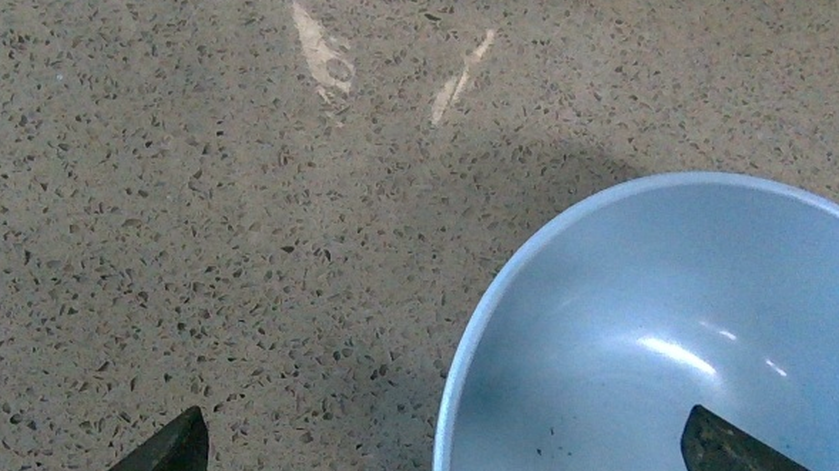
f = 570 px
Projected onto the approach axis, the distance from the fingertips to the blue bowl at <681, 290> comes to 6.1 cm.
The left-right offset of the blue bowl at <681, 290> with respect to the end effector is 7.4 cm to the right.
